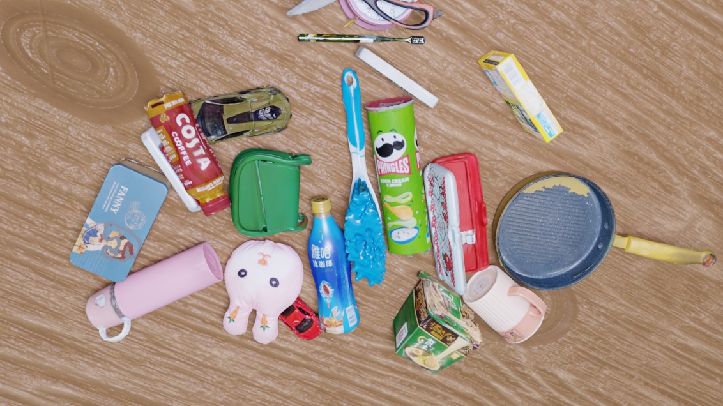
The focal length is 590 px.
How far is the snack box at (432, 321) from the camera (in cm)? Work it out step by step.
Opposite edges: (401, 307), (477, 348)
Physical size across the view ≈ 14.0 cm
Size in the image = √((477 − 401)² + (348 − 307)²) = 86 px
Depth = focal length × physical size ÷ size in the image = 590 × 14.0 ÷ 86 = 96.0 cm
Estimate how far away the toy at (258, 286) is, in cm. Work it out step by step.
Opposite edges: (264, 239), (264, 344)
Physical size across the view ≈ 16.1 cm
Size in the image = 344 − 239 = 105 px
Depth = focal length × physical size ÷ size in the image = 590 × 16.1 ÷ 105 = 90.5 cm
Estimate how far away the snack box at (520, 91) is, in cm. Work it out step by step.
Opposite edges: (490, 51), (552, 140)
Physical size across the view ≈ 15.8 cm
Size in the image = √((552 − 490)² + (140 − 51)²) = 108 px
Depth = focal length × physical size ÷ size in the image = 590 × 15.8 ÷ 108 = 86.3 cm
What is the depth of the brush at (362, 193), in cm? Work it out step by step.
Opposite edges: (343, 71), (375, 284)
Physical size across the view ≈ 32.1 cm
Size in the image = √((375 − 343)² + (284 − 71)²) = 215 px
Depth = focal length × physical size ÷ size in the image = 590 × 32.1 ÷ 215 = 88.1 cm
